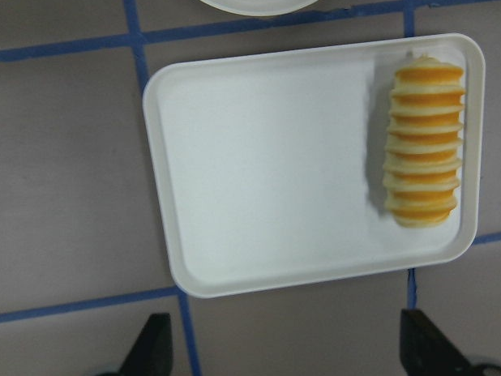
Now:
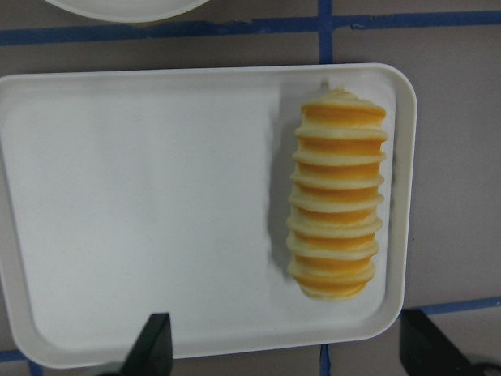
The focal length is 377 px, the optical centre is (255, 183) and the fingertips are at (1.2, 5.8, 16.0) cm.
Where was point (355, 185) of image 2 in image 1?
[443, 130]
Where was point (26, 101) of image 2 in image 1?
[180, 84]
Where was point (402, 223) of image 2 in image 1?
[474, 163]
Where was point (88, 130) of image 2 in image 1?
[227, 103]
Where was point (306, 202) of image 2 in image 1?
[403, 147]
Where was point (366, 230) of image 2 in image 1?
[451, 166]
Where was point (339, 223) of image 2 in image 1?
[431, 162]
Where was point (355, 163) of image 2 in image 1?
[443, 112]
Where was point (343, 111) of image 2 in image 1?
[432, 72]
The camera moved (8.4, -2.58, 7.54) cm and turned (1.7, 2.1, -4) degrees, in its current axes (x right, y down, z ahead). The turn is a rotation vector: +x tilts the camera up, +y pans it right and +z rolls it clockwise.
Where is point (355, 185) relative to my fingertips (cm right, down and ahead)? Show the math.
Same point in image 1: (443, 130)
Lens distortion: small
With the camera's turn undone = (443, 130) rotated by (-1.7, -2.1, 4) degrees = (428, 155)
Shift in x = 428 - 355 = 73 px
Pixels from centre = 428 - 255 = 173 px
Depth = (focal length * move right - pixels from centre * move ahead) / shift = (377 * 8.4 - 173 * 7.54) / 73 = (3166.8 - 1304.42) / 73 = 1862.38 / 73 = 25.5 cm
Right of the camera = (x - centre x) * depth / focal length = (355 - 255) * 25.5 / 377 = 6.8 cm
Down from the camera = (y - centre y) * depth / focal length = (185 - 183) * 25.5 / 377 = 0.1 cm
From the fingertips = (right, down, depth) - fingertips = (6.8, 0.1, 25.5) - (1.2, 5.8, 16.0) = (5.6, -5.7, 9.5) cm
Between the fingers? no
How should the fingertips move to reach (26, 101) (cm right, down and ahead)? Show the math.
Same point in image 1: (180, 84)
Lens distortion: small
With the camera's turn undone = (180, 84) rotated by (-1.7, -2.1, 4) degrees = (173, 90)
Shift in x = 173 - 26 = 147 px
Pixels from centre = 173 - 255 = -82 px
Depth = (focal length * move right - pixels from centre * move ahead) / shift = (377 * 8.4 - (-82) * 7.54) / 147 = (3166.8 - (-618.28)) / 147 = 3785.08 / 147 = 25.7 cm
Right of the camera = (x - centre x) * depth / focal length = (26 - 255) * 25.7 / 377 = -15.6 cm
Down from the camera = (y - centre y) * depth / focal length = (101 - 183) * 25.7 / 377 = -5.6 cm
From the fingertips = (right, down, depth) - fingertips = (-15.6, -5.6, 25.7) - (1.2, 5.8, 16.0) = (-16.8, -11.4, 9.7) cm
Between the fingers? no
